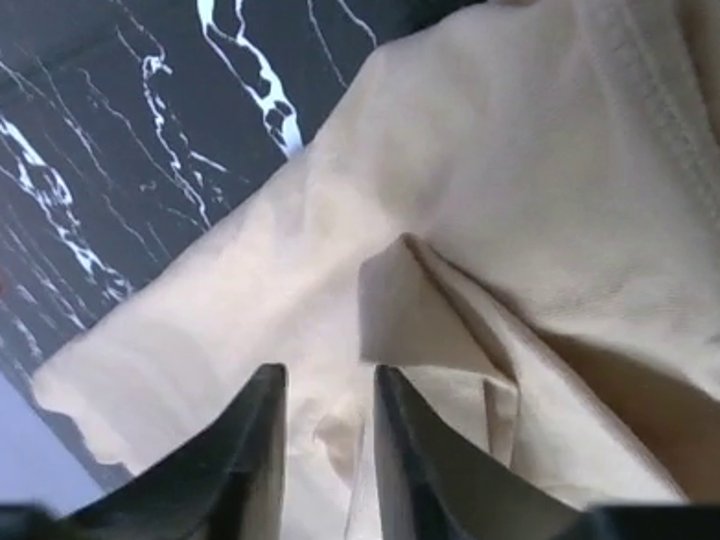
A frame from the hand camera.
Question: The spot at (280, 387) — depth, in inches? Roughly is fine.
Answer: Estimated at 5 in.

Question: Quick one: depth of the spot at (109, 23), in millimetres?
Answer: Around 237 mm.

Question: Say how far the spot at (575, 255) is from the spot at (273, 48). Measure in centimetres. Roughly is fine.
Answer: About 10 cm.

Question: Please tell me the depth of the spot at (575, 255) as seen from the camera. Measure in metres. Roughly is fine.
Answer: 0.14 m or so.

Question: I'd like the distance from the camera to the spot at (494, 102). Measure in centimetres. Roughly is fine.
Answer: The depth is 13 cm.

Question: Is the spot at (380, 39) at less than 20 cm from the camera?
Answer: yep

